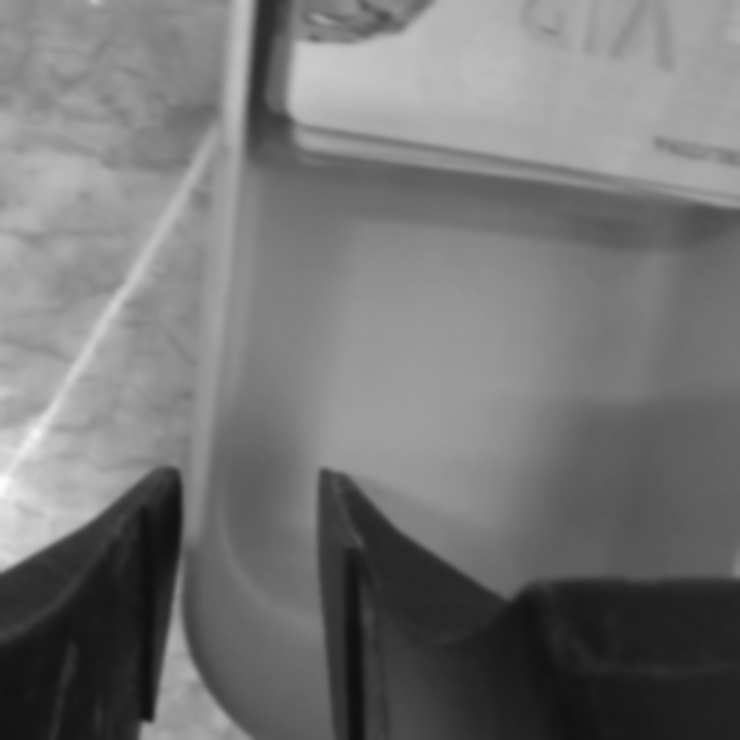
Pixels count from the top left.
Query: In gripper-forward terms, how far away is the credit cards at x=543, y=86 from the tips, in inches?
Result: 1.2 in
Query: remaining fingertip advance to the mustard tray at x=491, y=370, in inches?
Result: 1.0 in
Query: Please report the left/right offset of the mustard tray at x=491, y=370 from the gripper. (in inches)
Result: 2.1 in to the right
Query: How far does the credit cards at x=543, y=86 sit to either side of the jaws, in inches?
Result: 1.9 in to the right
